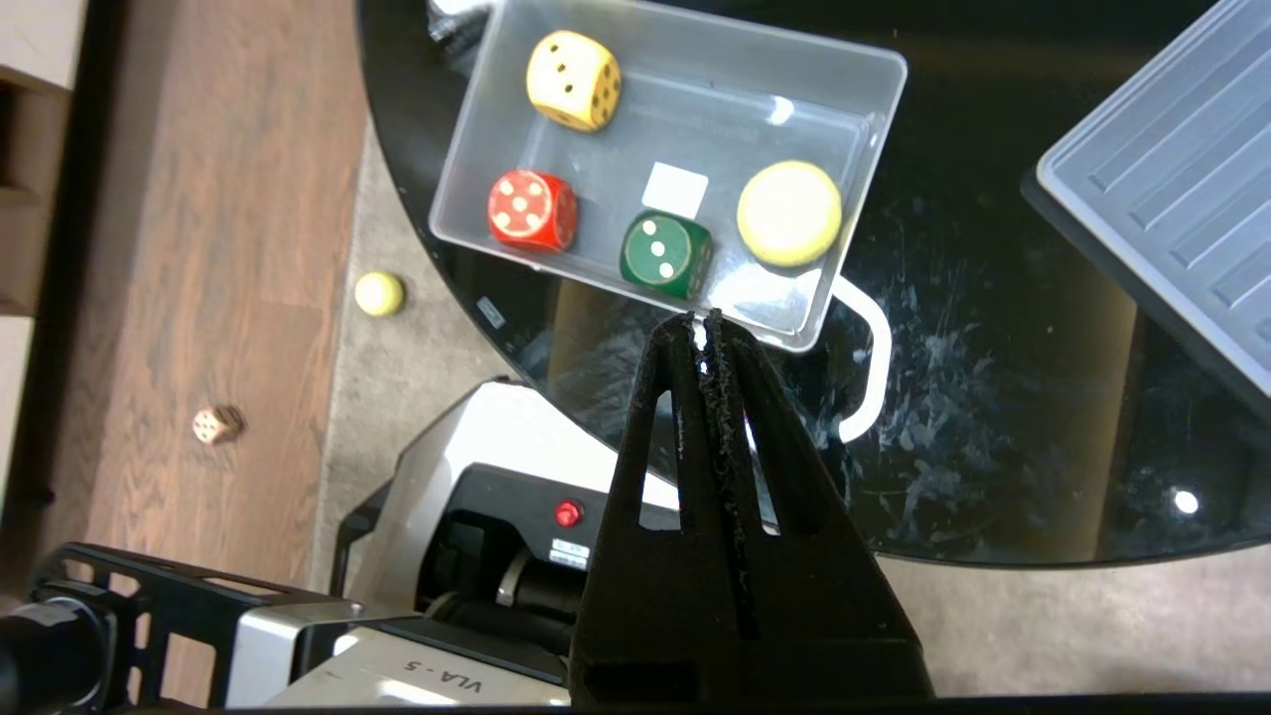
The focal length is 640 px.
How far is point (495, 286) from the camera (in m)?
0.495
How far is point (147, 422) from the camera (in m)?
1.144
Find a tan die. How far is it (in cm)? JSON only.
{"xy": [217, 425], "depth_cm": 104.2}
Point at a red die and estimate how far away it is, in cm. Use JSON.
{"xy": [530, 208], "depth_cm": 43.1}
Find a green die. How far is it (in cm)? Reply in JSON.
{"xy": [665, 252], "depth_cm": 40.9}
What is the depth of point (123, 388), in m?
1.155
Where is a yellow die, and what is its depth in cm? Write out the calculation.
Pixel: (575, 78)
Opposite edges: (528, 62), (619, 98)
Apparent span = sqrt((619 - 528)**2 + (98 - 62)**2) = 98 px
True span ~ 6.7 cm
Distance from the camera = focal length * true span / apparent span = 640 * 6.7 / 98 = 43.8 cm
